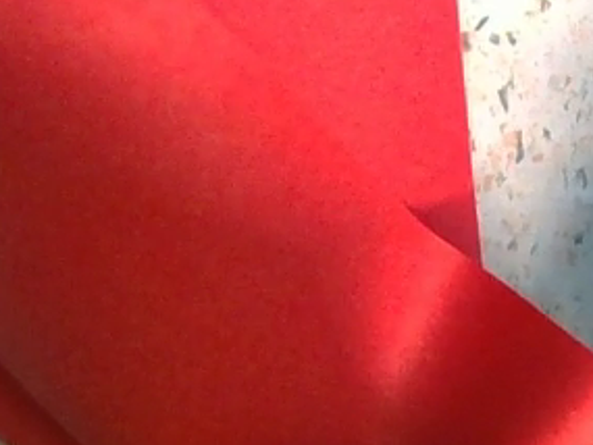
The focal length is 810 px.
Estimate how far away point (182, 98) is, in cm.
6.7
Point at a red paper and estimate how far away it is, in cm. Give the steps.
Location: (107, 184)
Edge pixels: (31, 395), (307, 110)
Apparent span = √((307 - 31)² + (395 - 110)²) = 397 px
Actual span ≈ 3.4 cm
Distance from the camera = focal length · actual span / apparent span = 810 · 3.4 / 397 = 6.9 cm
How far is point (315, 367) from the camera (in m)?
0.08
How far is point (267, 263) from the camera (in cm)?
7.6
